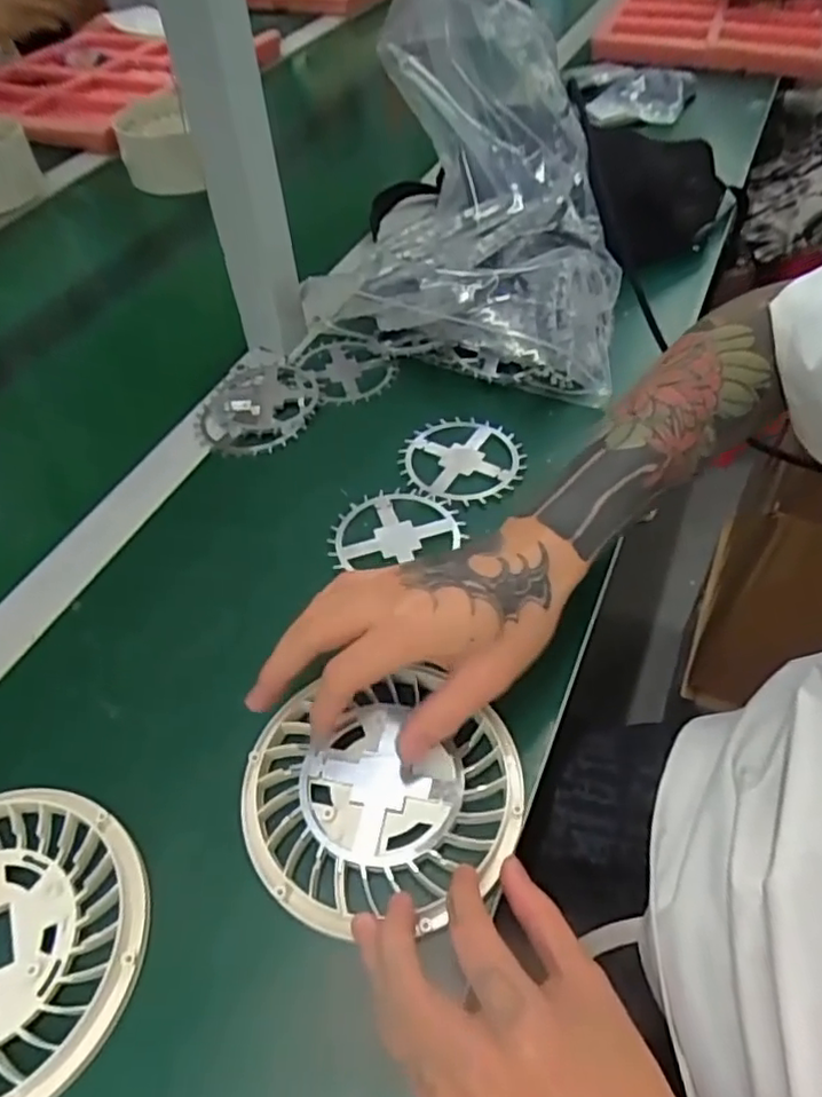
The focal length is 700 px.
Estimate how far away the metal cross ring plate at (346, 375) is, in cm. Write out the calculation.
Endpoints: (296, 365), (397, 365)
Real size ≈ 8.3 cm
Size in pixels = 397 - 296 = 101 px
Depth = focal length * real size / size in pixels = 700 * 8.3 / 101 = 57.5 cm
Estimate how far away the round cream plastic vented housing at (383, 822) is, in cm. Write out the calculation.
Endpoints: (240, 803), (525, 803)
Real size ≈ 13.8 cm
Size in pixels = 525 - 240 = 285 px
Depth = focal length * real size / size in pixels = 700 * 13.8 / 285 = 33.9 cm
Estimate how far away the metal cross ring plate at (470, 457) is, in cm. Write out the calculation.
Endpoints: (400, 460), (526, 460)
Real size ≈ 8.8 cm
Size in pixels = 526 - 400 = 126 px
Depth = focal length * real size / size in pixels = 700 * 8.8 / 126 = 48.9 cm
